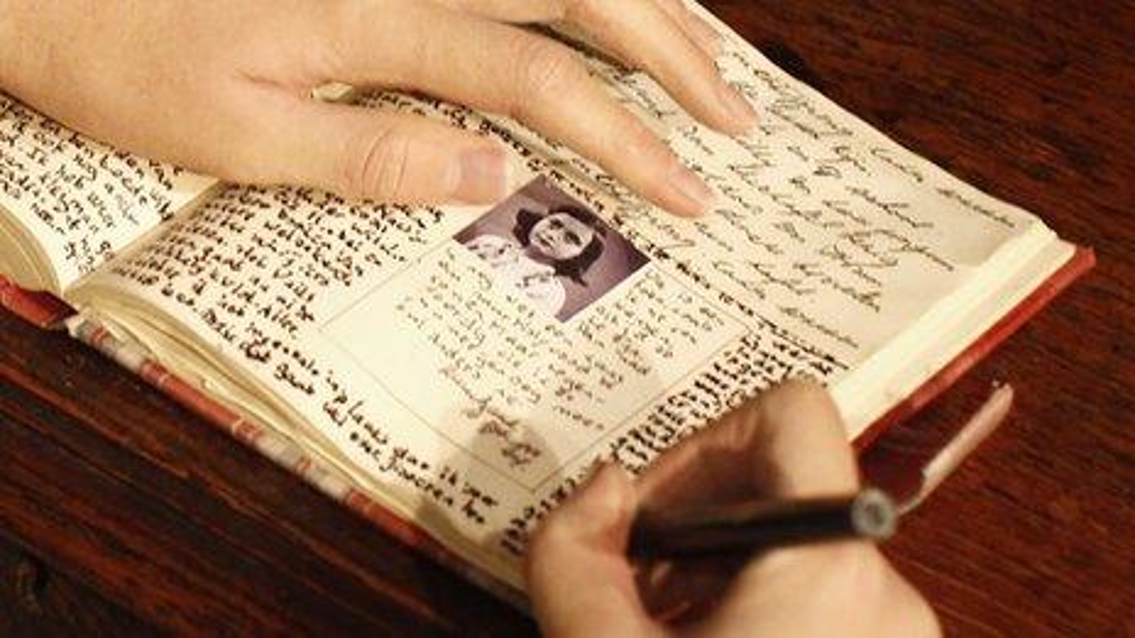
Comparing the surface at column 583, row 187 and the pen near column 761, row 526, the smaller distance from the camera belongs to the pen near column 761, row 526.
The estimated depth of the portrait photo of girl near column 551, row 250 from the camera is 24.5 in.
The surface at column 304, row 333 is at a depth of 23.5 in.
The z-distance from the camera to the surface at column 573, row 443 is 22.9 in.
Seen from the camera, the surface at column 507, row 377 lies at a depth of 23.4 in.
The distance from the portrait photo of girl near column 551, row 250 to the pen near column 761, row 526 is 5.5 in.
